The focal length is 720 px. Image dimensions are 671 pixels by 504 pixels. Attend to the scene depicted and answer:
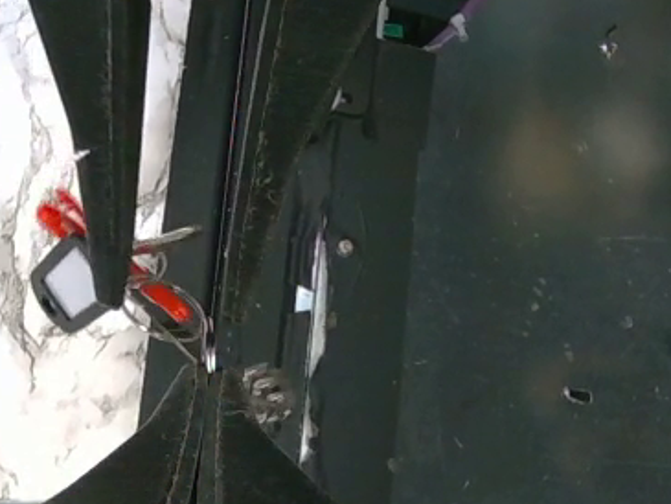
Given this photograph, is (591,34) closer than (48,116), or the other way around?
(48,116)

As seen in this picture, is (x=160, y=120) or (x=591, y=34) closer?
(x=160, y=120)

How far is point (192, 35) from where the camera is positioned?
43.3cm

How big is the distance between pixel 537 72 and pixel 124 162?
1.482 ft

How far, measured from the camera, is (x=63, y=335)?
38.7cm

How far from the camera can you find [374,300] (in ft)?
1.506

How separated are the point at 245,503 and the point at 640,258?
51.8 cm

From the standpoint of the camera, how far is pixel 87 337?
392 mm

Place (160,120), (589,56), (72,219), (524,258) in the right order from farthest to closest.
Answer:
1. (589,56)
2. (524,258)
3. (160,120)
4. (72,219)

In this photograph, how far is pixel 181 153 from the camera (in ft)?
1.392

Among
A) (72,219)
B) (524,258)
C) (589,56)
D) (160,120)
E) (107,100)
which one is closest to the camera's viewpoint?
(107,100)

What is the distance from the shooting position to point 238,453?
9.3 centimetres

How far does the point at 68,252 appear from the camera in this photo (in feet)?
1.265

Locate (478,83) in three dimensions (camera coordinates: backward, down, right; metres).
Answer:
(-0.505, -0.112, 0.094)

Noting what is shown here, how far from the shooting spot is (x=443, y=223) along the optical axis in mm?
484

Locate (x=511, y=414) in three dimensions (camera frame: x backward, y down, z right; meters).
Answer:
(-0.491, 0.109, 0.116)

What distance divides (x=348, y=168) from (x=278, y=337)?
0.115m

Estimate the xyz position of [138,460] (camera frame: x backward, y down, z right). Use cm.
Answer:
(-8.9, 2.7, -2.5)

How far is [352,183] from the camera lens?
461mm

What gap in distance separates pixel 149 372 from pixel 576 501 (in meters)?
0.306

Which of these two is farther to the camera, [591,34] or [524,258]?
[591,34]

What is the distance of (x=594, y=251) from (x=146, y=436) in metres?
0.477

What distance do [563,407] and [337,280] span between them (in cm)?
18.6
